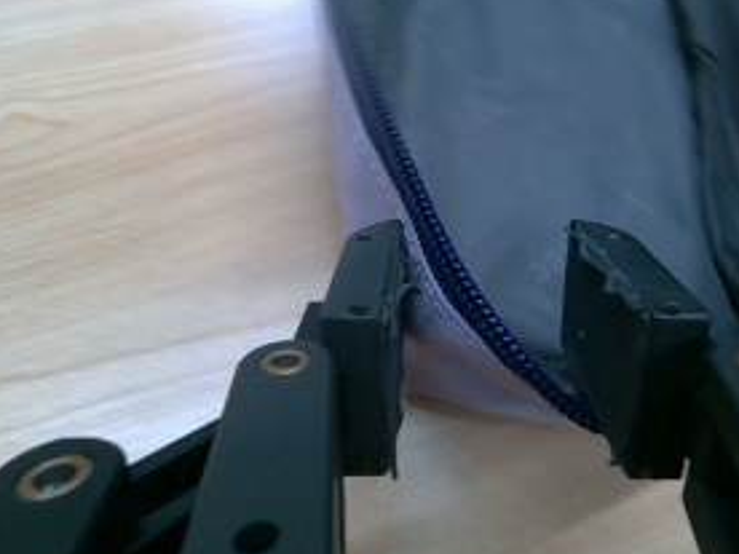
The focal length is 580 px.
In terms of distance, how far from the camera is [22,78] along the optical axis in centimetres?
15.7

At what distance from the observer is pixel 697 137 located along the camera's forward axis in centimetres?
15.1

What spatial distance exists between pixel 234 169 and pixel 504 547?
104 millimetres

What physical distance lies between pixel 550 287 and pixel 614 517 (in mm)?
48

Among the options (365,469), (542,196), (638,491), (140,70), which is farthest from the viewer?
(140,70)

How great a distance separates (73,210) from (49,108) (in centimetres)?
3.2

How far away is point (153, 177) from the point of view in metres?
0.144

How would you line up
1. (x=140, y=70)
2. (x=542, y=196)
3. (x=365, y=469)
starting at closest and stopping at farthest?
(x=365, y=469), (x=542, y=196), (x=140, y=70)

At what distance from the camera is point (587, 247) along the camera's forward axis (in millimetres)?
92

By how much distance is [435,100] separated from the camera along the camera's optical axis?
6.00 inches

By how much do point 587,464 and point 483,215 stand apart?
5.9cm

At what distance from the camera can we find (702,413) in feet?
0.221

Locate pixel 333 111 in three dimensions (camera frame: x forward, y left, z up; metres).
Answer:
(0.149, 0.009, 0.043)

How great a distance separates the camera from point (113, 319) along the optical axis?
0.129m

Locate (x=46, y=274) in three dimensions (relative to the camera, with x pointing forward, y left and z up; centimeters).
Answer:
(13.4, 7.0, 0.1)

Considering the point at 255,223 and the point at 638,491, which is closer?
the point at 638,491

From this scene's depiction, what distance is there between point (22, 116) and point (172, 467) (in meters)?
0.121

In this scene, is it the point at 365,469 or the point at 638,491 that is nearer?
the point at 365,469

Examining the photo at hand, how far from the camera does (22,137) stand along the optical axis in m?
0.149

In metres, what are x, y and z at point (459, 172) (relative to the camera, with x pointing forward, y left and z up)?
(0.140, -0.022, 0.026)

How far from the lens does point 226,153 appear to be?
5.82 inches

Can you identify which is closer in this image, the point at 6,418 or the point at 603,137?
the point at 6,418

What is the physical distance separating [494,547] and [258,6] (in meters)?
0.154
